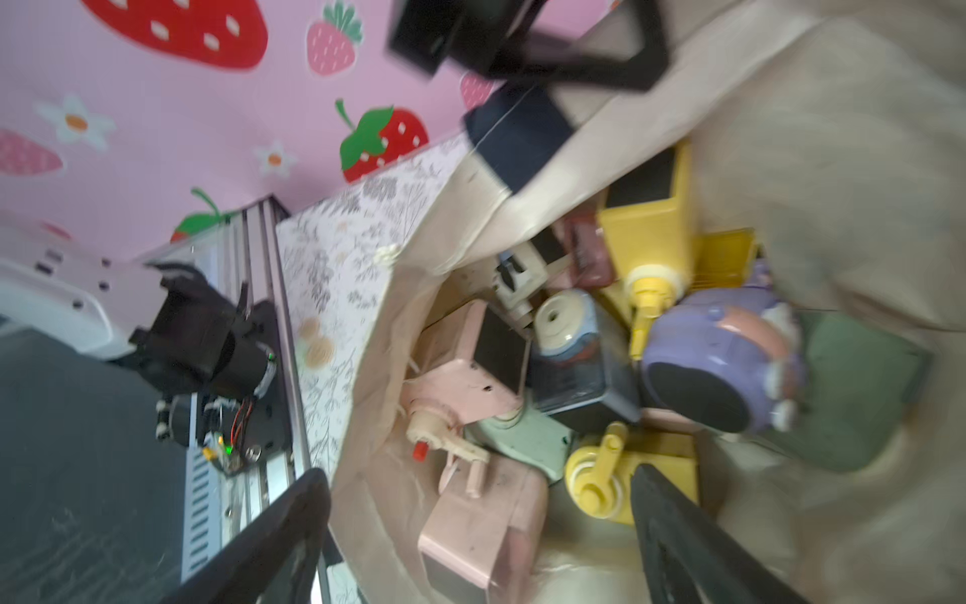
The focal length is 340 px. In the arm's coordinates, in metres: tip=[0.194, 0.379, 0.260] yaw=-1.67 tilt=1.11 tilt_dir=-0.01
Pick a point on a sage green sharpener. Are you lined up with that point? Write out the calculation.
Sage green sharpener: pixel (523, 442)
Going straight down, the gripper lands at: (516, 531)
Error right in the image ≈ 0.007 m
Error up in the image ≈ 0.054 m
Image right, in the arm's axes = (cos(yaw), sin(yaw)) = (cos(-1.67), sin(-1.67)) = (-0.099, -0.995)
Image up, in the arm's axes = (-sin(yaw), cos(yaw)) = (0.995, -0.099)
Move = error right × image right + error up × image up = 0.007 × (-0.099, -0.995) + 0.054 × (0.995, -0.099) = (0.053, -0.012) m
New position = tip + move = (0.194, 0.379) + (0.053, -0.012) = (0.247, 0.367) m
Length of the move = √(0.053² + (-0.012)²) = 0.054 m
Lined up (within 0.02 m)? 0.054 ≥ 0.02, so no
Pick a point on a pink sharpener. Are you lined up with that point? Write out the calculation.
Pink sharpener: pixel (464, 361)
Going straight down, the gripper lands at: (516, 531)
Error right in the image ≈ -0.021 m
Error up in the image ≈ 0.073 m
Image right, in the arm's axes = (cos(yaw), sin(yaw)) = (cos(-1.67), sin(-1.67)) = (-0.099, -0.995)
Image up, in the arm's axes = (-sin(yaw), cos(yaw)) = (0.995, -0.099)
Move = error right × image right + error up × image up = -0.021 × (-0.099, -0.995) + 0.073 × (0.995, -0.099) = (0.075, 0.014) m
New position = tip + move = (0.194, 0.379) + (0.075, 0.014) = (0.269, 0.393) m
Length of the move = √(0.075² + 0.014²) = 0.076 m
Lined up (within 0.02 m)? 0.076 ≥ 0.02, so no
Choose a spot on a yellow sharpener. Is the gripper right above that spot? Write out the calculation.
Yellow sharpener: pixel (612, 481)
Going straight down, the gripper lands at: (516, 531)
Error right in the image ≈ 0.064 m
Error up in the image ≈ 0.026 m
Image right, in the arm's axes = (cos(yaw), sin(yaw)) = (cos(-1.67), sin(-1.67)) = (-0.099, -0.995)
Image up, in the arm's axes = (-sin(yaw), cos(yaw)) = (0.995, -0.099)
Move = error right × image right + error up × image up = 0.064 × (-0.099, -0.995) + 0.026 × (0.995, -0.099) = (0.020, -0.066) m
New position = tip + move = (0.194, 0.379) + (0.020, -0.066) = (0.214, 0.313) m
Length of the move = √(0.020² + (-0.066)²) = 0.069 m
Lined up (within 0.02 m)? 0.069 ≥ 0.02, so no
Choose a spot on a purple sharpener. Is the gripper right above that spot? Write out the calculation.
Purple sharpener: pixel (715, 361)
Going straight down, the gripper lands at: (516, 531)
Error right in the image ≈ 0.114 m
Error up in the image ≈ 0.067 m
Image right, in the arm's axes = (cos(yaw), sin(yaw)) = (cos(-1.67), sin(-1.67)) = (-0.099, -0.995)
Image up, in the arm's axes = (-sin(yaw), cos(yaw)) = (0.995, -0.099)
Move = error right × image right + error up × image up = 0.114 × (-0.099, -0.995) + 0.067 × (0.995, -0.099) = (0.055, -0.120) m
New position = tip + move = (0.194, 0.379) + (0.055, -0.120) = (0.249, 0.259) m
Length of the move = √(0.055² + (-0.120)²) = 0.132 m
Lined up (within 0.02 m)? 0.132 ≥ 0.02, so no
